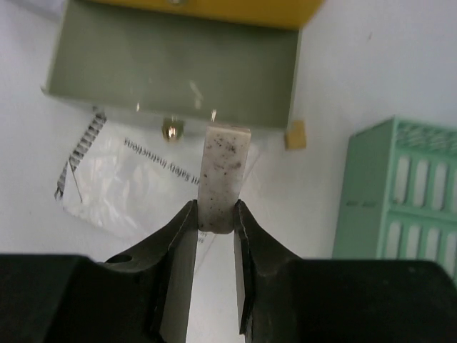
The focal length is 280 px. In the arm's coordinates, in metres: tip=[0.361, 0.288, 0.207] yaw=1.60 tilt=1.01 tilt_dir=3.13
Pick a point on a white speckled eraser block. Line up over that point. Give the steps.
White speckled eraser block: pixel (223, 175)
Going straight down, the gripper lands at: (216, 206)
Offset right in the image ≈ 0.003 m
Offset up in the image ≈ 0.016 m
Image right, in the arm's axes = (cos(yaw), sin(yaw)) = (cos(1.60), sin(1.60)) = (-0.029, 1.000)
Image up, in the arm's axes = (-sin(yaw), cos(yaw)) = (-1.000, -0.029)
Move = offset right · image right + offset up · image up = 0.003 · (-0.029, 1.000) + 0.016 · (-1.000, -0.029) = (-0.016, 0.003) m
Target = tip + move = (0.361, 0.288) + (-0.016, 0.003) = (0.345, 0.291) m
Length of the move = √((-0.016)² + 0.003²) = 0.016 m
Lined up before the move (within 0.02 m)? 0.016 < 0.02, so yes
